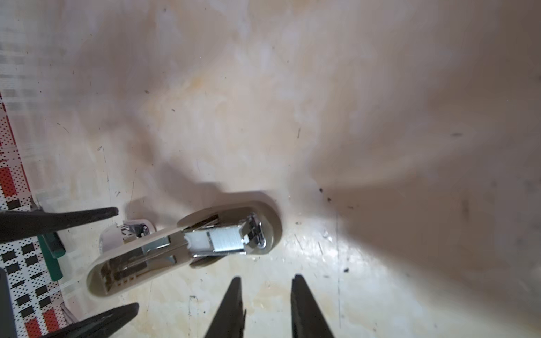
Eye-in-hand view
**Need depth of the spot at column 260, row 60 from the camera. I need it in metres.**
~0.112 m

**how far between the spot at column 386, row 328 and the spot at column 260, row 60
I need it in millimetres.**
~130 mm

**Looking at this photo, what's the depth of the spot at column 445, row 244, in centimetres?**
~8.8 cm

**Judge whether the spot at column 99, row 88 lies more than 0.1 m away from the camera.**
yes

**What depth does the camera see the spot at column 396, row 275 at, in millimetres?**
~101 mm

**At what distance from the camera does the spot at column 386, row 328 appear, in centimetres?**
~10.9 cm

